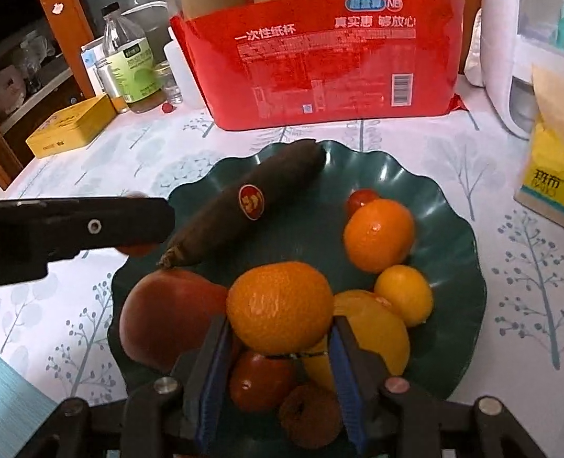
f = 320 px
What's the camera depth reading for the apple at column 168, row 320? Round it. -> 13 centimetres
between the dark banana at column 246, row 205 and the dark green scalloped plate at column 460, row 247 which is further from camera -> The dark banana
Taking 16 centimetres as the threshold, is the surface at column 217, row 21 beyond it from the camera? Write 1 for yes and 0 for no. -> 1
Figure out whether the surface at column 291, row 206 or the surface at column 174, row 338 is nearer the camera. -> The surface at column 174, row 338
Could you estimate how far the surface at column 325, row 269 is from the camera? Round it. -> 20 centimetres
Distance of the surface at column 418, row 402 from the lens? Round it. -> 7 centimetres
